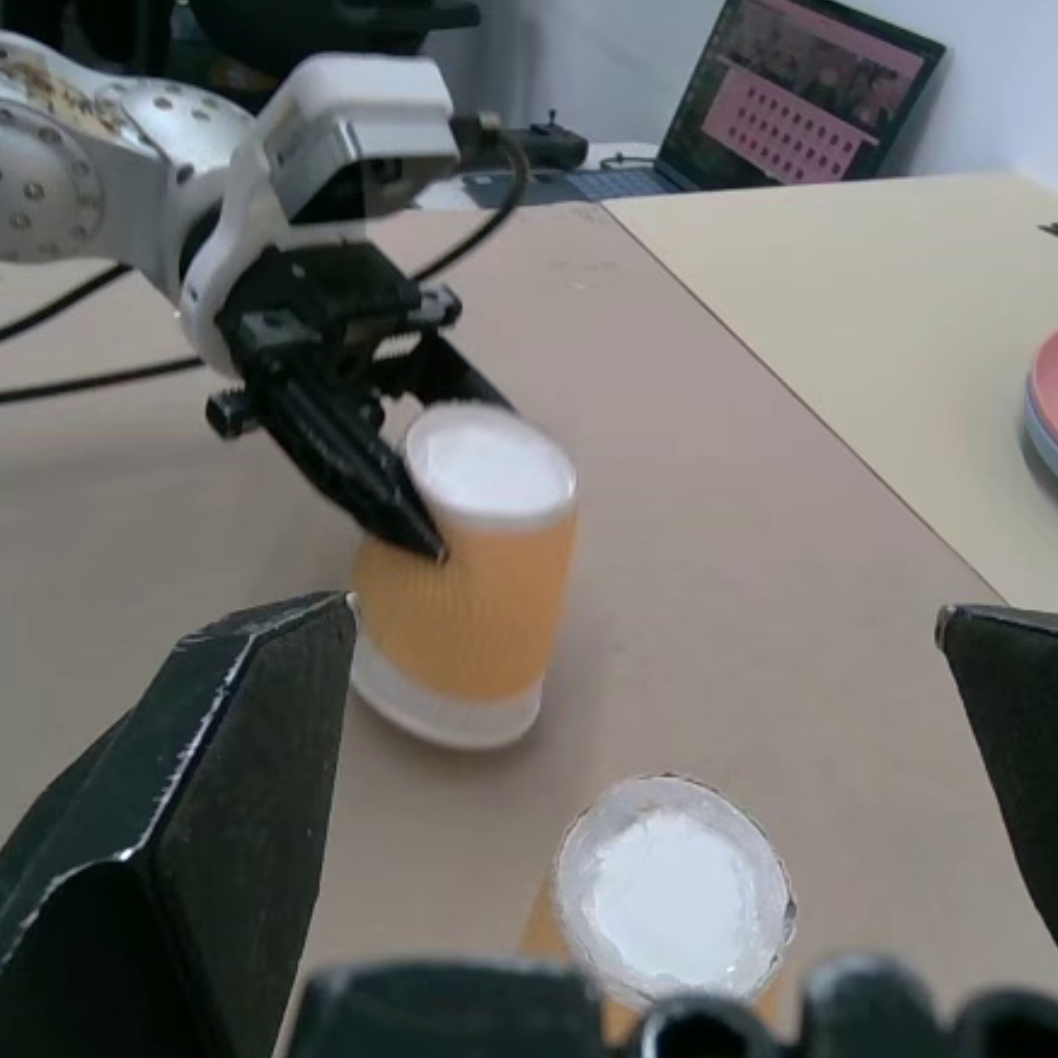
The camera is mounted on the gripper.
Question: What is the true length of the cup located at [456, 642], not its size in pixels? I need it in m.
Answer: ~0.104 metres

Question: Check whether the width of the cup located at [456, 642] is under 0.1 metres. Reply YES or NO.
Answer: YES

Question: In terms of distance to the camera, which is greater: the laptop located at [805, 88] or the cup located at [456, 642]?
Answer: the laptop

